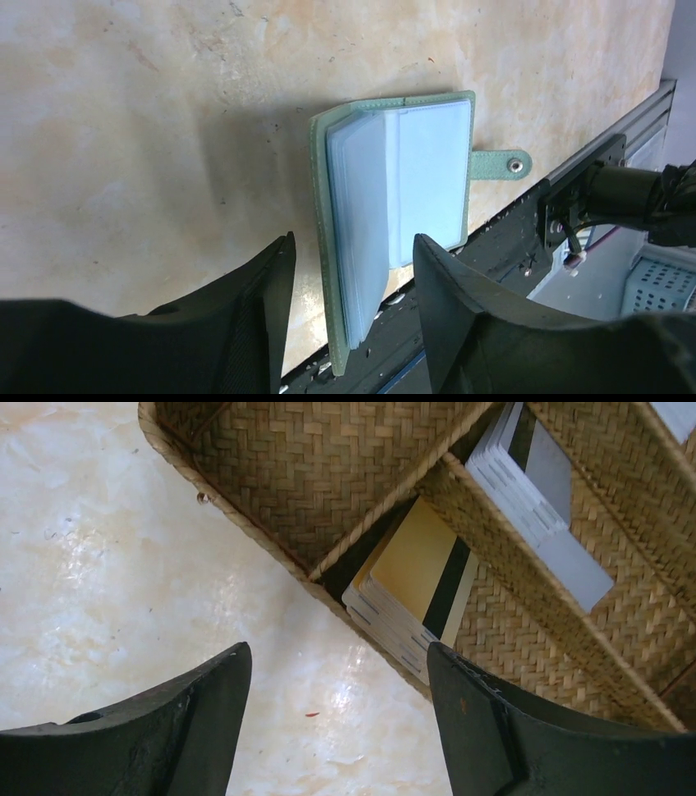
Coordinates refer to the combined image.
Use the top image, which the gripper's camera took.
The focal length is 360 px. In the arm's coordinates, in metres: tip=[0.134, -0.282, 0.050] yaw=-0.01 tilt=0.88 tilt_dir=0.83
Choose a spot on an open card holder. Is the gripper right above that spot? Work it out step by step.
Open card holder: at (419, 164)
Spot straight below the gripper: (352, 242)
Error right in the image ~ 0.064 m
Error up in the image ~ 0.024 m
Image right, in the arm's axes = (cos(yaw), sin(yaw)) = (cos(-0.01), sin(-0.01)) = (1.000, -0.010)
Image up, in the arm's axes = (-sin(yaw), cos(yaw)) = (0.010, 1.000)
Move = error right * image right + error up * image up = 0.064 * (1.000, -0.010) + 0.024 * (0.010, 1.000) = (0.064, 0.023) m
New position = tip + move = (0.134, -0.282) + (0.064, 0.023) = (0.198, -0.259) m
Distance to move = sqrt(0.064**2 + 0.023**2) = 0.068 m
Lined up (within 0.02 m)? 0.068 >= 0.02, so no
